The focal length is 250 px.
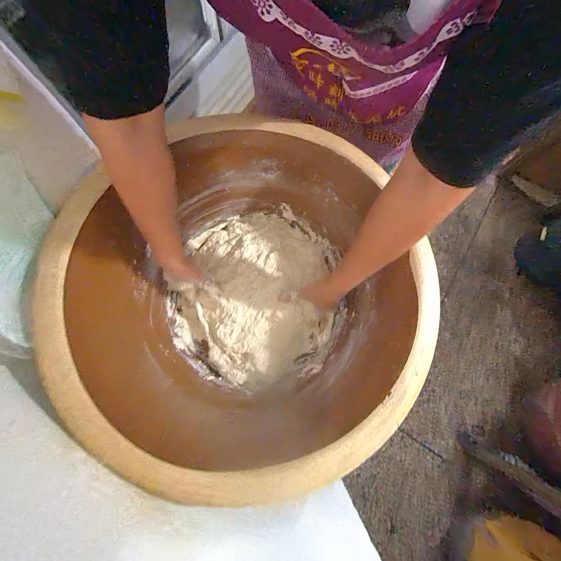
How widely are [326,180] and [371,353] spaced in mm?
313

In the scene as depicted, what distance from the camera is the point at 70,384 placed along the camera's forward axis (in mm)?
310

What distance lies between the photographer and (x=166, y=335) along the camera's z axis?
49.8 cm

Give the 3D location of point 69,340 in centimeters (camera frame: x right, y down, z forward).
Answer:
(-27.2, 7.7, 32.7)

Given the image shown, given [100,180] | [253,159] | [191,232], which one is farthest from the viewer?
[191,232]

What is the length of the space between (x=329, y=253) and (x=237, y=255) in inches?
7.89

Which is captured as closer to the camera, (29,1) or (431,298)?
(29,1)

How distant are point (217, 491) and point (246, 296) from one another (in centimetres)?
31.0

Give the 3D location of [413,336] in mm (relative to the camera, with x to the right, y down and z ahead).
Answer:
(186, 78, 356)

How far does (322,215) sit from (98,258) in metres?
0.403

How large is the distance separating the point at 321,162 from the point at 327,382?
1.258 feet

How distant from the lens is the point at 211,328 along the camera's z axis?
0.533 m

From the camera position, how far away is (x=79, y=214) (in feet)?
1.222

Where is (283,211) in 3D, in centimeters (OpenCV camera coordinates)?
(0.8, -15.2, 56.0)

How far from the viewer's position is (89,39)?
217 millimetres

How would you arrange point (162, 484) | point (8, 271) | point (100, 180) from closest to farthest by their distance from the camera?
point (162, 484) → point (8, 271) → point (100, 180)

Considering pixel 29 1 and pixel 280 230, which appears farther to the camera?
pixel 280 230

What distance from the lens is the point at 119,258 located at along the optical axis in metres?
0.431

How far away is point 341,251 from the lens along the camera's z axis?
0.528m

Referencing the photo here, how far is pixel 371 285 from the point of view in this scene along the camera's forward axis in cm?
46.3

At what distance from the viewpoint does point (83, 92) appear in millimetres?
230

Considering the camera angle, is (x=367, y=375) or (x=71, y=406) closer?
(x=71, y=406)

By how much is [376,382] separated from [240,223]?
41.8 cm
